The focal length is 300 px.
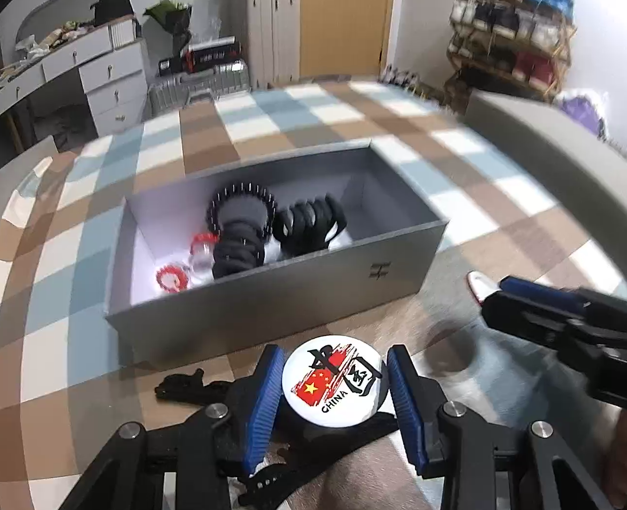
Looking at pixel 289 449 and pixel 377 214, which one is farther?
pixel 377 214

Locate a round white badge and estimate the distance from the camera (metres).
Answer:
[334,381], 0.107 metres

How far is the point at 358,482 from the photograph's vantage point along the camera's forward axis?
0.391 feet

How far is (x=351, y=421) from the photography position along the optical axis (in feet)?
0.310

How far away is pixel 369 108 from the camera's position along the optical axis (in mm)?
435

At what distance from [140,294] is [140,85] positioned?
1590 millimetres

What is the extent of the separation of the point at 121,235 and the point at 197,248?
61mm

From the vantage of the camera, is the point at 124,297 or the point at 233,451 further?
the point at 124,297

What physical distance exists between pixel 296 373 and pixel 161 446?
6.0 cm

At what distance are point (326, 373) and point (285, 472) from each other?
0.061m

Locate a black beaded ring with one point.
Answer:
(238, 199)

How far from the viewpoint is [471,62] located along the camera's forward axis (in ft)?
3.902

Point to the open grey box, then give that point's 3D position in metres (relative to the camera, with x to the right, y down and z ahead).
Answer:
[285,300], at (-0.014, 0.023, 0.152)

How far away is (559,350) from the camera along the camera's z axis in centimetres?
9.5

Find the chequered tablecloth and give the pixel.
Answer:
[65,257]

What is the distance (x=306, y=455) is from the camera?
0.124 meters

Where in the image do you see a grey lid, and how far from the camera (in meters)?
(560, 154), 0.307 meters

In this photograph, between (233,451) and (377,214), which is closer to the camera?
(233,451)

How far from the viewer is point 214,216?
204mm

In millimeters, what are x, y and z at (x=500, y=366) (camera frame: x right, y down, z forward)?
(121, 71, 159)

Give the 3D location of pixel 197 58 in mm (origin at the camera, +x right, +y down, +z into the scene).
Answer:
(-529, -886, 1069)

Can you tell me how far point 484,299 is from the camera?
0.132m
